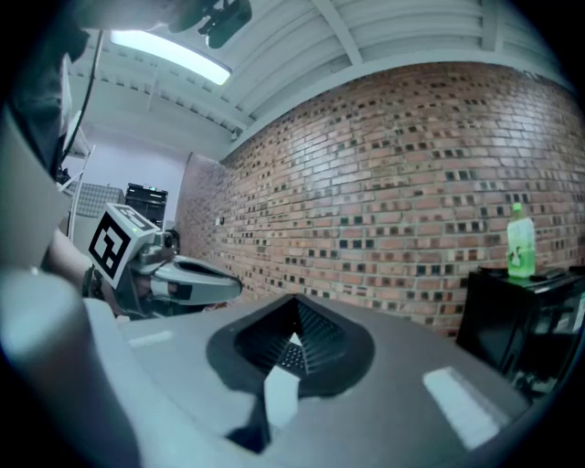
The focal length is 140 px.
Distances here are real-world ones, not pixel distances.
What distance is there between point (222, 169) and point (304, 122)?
5.021ft

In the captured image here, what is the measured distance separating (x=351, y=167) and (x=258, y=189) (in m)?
0.84

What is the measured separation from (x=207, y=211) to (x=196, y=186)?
153.3 centimetres

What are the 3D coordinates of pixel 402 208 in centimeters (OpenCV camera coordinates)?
(51.2, -9.0, 55.1)

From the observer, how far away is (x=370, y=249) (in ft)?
2.05

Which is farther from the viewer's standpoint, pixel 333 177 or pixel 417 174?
pixel 333 177

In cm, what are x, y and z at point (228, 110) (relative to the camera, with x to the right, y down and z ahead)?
(-91.4, -162.0, 143.7)

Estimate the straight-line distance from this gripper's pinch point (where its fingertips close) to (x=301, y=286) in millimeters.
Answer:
799

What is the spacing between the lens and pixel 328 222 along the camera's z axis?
780mm

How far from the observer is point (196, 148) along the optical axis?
1.78 meters

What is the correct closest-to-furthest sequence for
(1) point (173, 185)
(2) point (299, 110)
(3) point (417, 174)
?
(3) point (417, 174) → (2) point (299, 110) → (1) point (173, 185)

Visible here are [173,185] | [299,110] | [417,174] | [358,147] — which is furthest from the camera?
[173,185]

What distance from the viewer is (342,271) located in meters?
0.70

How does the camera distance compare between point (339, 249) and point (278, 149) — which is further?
point (278, 149)

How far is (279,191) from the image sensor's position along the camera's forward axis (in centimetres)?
106.1

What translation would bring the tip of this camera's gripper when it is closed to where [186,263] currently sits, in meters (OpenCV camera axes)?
(-0.145, -0.002, 0.055)

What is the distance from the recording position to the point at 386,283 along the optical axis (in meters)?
0.56

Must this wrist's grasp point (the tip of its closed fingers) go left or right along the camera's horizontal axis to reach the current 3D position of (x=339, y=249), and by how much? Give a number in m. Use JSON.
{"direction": "right", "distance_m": 0.252}

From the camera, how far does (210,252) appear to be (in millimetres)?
1773

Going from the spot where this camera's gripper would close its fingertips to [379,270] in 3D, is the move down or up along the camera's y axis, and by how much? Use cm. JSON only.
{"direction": "down", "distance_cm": 15.0}

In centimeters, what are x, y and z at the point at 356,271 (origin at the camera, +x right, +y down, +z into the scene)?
(31.8, 22.5, 64.9)

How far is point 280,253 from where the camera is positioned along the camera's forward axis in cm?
97.4

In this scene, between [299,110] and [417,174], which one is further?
[299,110]

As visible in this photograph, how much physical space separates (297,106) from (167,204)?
4812 millimetres

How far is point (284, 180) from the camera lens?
1042mm

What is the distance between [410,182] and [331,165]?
465 mm

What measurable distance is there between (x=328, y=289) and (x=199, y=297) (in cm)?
71.6
